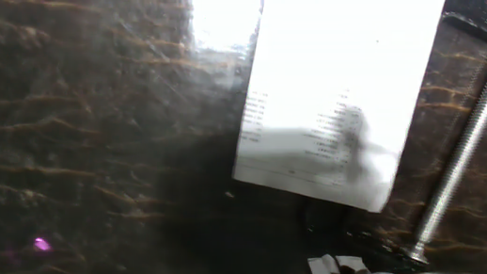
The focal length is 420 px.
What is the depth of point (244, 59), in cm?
39.0
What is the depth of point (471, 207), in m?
0.438
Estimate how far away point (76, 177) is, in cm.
40.7
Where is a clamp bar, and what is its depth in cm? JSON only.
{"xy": [470, 150], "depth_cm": 40.8}
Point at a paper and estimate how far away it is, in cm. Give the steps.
Pixel: (339, 94)
Endpoints: (250, 74), (413, 107)
Span in the image = √((413 - 250)² + (107 - 74)²) = 166 px
True span ≈ 15.3 cm
Distance = focal length × true span / span in the image = 420 × 15.3 / 166 = 38.7 cm
